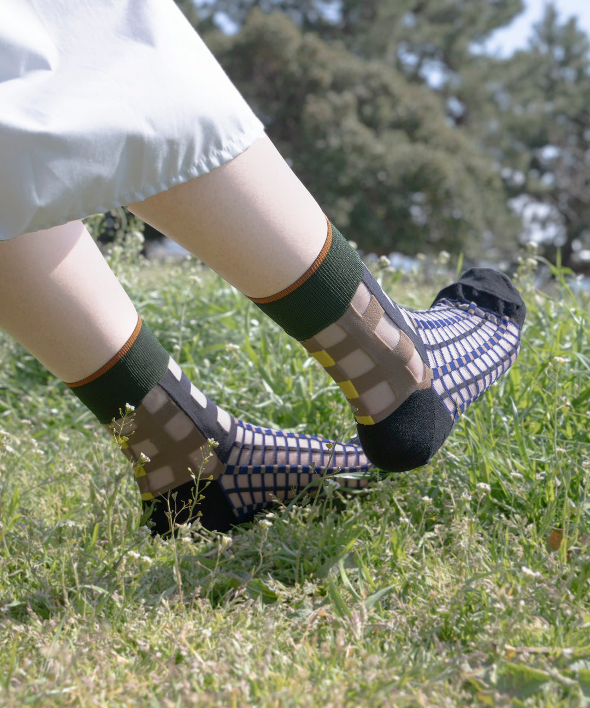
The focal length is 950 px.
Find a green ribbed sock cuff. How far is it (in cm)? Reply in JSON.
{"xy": [317, 292], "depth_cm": 81.6}
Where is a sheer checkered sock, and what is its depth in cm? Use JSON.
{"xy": [203, 444], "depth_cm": 92.0}
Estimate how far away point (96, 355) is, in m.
0.856
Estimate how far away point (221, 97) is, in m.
0.756
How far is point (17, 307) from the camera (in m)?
0.826
